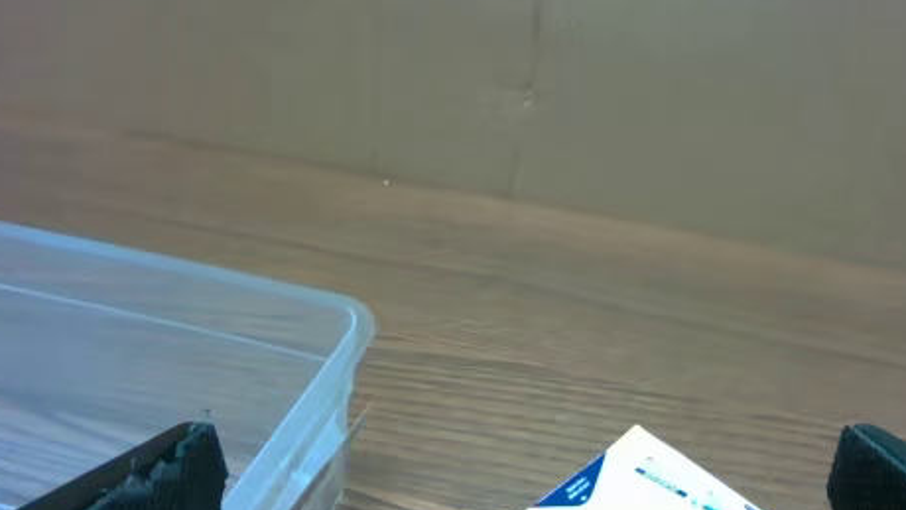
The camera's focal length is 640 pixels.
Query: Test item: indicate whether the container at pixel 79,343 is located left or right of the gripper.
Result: I'd say left.
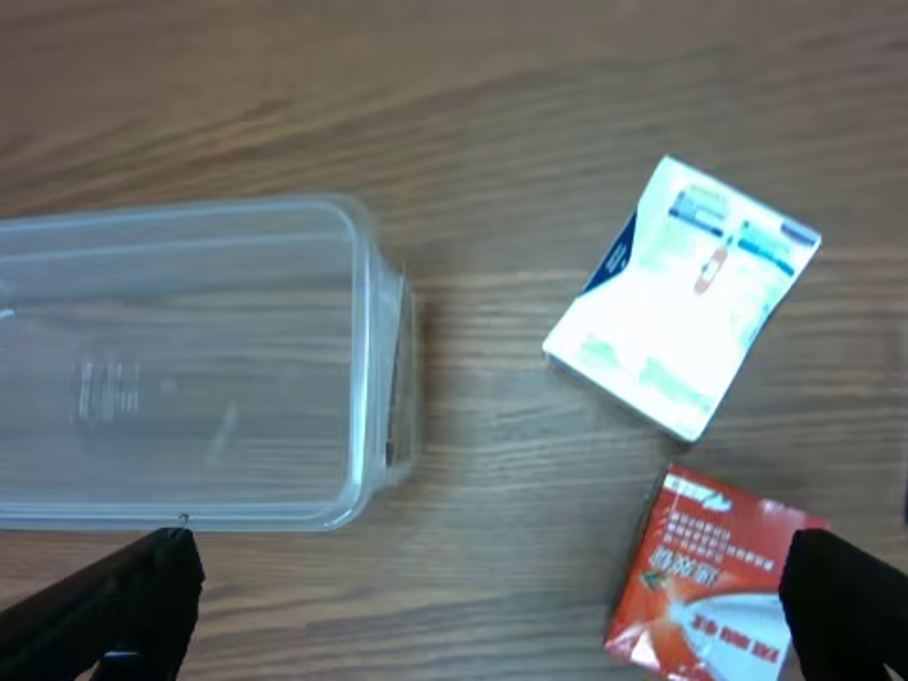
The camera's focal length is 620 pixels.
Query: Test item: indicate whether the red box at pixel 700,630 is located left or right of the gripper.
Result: I'd say right.
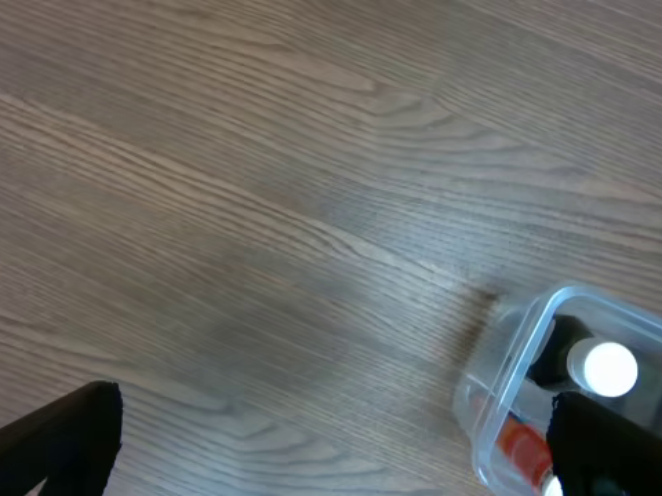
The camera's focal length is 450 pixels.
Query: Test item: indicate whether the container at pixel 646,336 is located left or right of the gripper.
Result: I'd say right.
